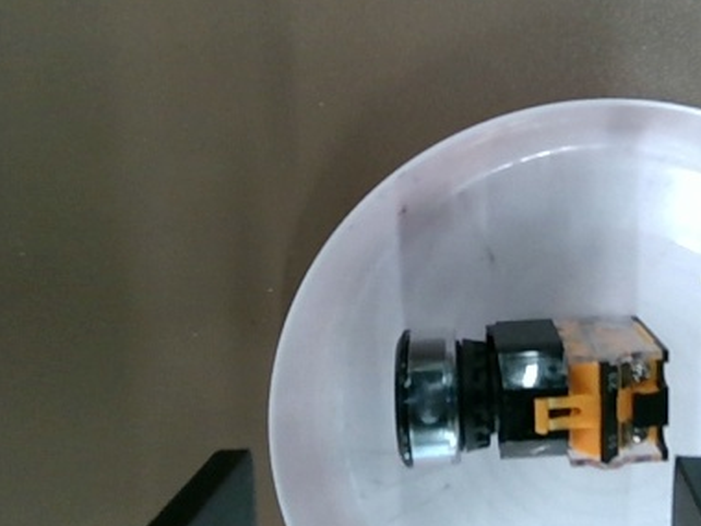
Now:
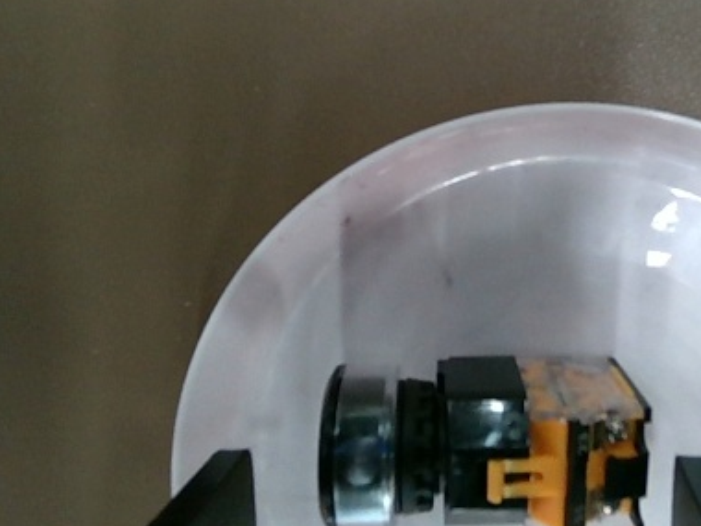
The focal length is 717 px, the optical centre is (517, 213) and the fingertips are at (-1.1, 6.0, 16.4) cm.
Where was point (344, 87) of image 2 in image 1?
[394, 98]
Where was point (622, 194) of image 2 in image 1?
[637, 176]
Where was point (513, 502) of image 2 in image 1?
[557, 434]
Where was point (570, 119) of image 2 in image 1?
[588, 113]
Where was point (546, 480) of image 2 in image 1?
[584, 414]
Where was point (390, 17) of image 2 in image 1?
[429, 36]
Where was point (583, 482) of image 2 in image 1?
[615, 415]
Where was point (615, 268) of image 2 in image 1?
[634, 239]
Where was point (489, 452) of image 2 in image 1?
[535, 392]
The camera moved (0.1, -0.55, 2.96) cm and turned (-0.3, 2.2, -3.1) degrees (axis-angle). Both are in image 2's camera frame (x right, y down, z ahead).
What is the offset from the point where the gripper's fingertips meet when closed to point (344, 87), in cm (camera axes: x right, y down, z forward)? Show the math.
Match in image 1: (394, 98)
Lens distortion: small
Corrected for the turn = (394, 98) rotated by (0.3, -2.2, 3.1) degrees = (372, 86)
Disparity in x = 372 - 344 = 28 px
Pixels from centre = 372 - 517 = -145 px
Depth = (focal length · move right - pixels from centre · move ahead) / disparity = (717 · 0.1 - (-145) · 2.96) / 28 = (71.7 - (-429.2)) / 28 = 500.9 / 28 = 17.9 cm
Right of the camera = (x - centre x) · depth / focal length = (344 - 517) · 17.9 / 717 = -4.3 cm
Down from the camera = (y - centre y) · depth / focal length = (87 - 213) · 17.9 / 717 = -3.1 cm
Offset = (right, down, depth) - fingertips = (-4.3, -3.1, 17.9) - (-1.1, 6.0, 16.4) = (-3.2, -9.1, 1.5) cm
Would closing now pinch that exact spot? no
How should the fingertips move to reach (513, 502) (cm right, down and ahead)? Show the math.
Match in image 1: (557, 434)
Lens distortion: small
Corrected for the turn = (557, 434) rotated by (0.3, -2.2, 3.1) degrees = (518, 431)
Disparity in y = 431 - 502 = -71 px
Pixels from centre = 431 - 213 = 218 px
Depth = (focal length · move down - pixels from centre · move ahead) / disparity = (717 · (-0.55) - 218 · 2.96) / (-71) = (-394.35 - 645.28) / (-71) = -1039.63 / (-71) = 14.6 cm
Right of the camera = (x - centre x) · depth / focal length = (513 - 517) · 14.6 / 717 = -0.1 cm
Down from the camera = (y - centre y) · depth / focal length = (502 - 213) · 14.6 / 717 = 5.9 cm
Offset = (right, down, depth) - fingertips = (-0.1, 5.9, 14.6) - (-1.1, 6.0, 16.4) = (1.0, -0.1, -1.8) cm
Would closing now pinch that exact spot? yes
